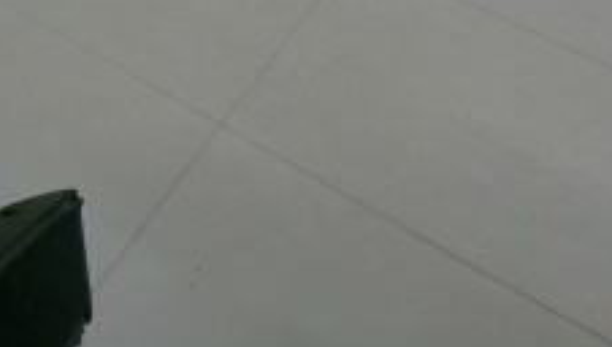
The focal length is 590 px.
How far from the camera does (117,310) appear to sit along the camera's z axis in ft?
0.598

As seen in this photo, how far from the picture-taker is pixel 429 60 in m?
0.217

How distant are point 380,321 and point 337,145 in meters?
0.061

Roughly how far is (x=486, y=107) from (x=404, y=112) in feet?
0.096

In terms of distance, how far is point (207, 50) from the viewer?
0.724 feet

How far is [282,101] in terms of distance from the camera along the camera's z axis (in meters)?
0.211

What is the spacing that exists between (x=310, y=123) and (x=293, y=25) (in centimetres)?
4.2

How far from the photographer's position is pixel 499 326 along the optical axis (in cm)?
17.9

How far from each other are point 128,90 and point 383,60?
0.307 ft

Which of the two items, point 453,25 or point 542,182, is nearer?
point 542,182

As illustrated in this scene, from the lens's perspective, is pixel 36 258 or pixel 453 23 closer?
pixel 36 258

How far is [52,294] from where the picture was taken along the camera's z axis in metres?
0.078

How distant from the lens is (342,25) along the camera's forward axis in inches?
8.83

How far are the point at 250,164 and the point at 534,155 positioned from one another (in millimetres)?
97

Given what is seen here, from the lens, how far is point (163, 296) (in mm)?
184

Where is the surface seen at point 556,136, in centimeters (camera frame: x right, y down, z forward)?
(8.7, -1.3, 20.4)

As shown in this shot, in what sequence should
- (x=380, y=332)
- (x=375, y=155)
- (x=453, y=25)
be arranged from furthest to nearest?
1. (x=453, y=25)
2. (x=375, y=155)
3. (x=380, y=332)

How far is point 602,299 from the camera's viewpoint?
182 millimetres

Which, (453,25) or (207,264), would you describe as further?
(453,25)

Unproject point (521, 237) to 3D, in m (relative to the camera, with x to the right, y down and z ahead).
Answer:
(0.070, 0.021, 0.190)

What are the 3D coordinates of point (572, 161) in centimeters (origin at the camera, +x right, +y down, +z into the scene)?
(9.1, -0.4, 20.1)

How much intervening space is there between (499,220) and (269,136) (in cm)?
8.2

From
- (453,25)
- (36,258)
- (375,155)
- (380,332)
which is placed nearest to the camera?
(36,258)
